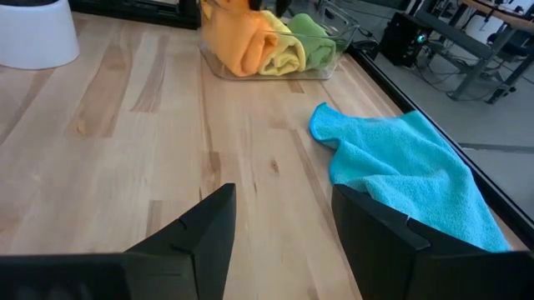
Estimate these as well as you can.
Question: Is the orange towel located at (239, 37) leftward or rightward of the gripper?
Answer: The orange towel located at (239, 37)? left.

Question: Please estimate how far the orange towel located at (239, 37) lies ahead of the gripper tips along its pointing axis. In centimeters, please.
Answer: 32.7 cm or so.

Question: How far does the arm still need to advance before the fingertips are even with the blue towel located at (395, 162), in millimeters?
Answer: Around 232 mm forward.

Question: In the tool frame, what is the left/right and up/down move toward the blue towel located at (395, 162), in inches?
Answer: Go 6.3 in right and 3.4 in down.

